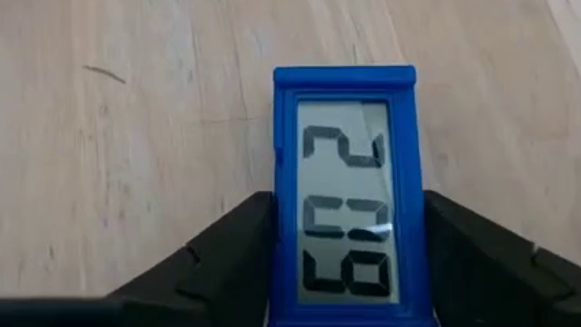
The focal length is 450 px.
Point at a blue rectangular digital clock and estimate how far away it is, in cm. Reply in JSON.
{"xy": [350, 267], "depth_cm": 9.4}
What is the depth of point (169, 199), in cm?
11.3
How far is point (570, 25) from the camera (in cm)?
12.9
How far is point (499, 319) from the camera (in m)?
0.069
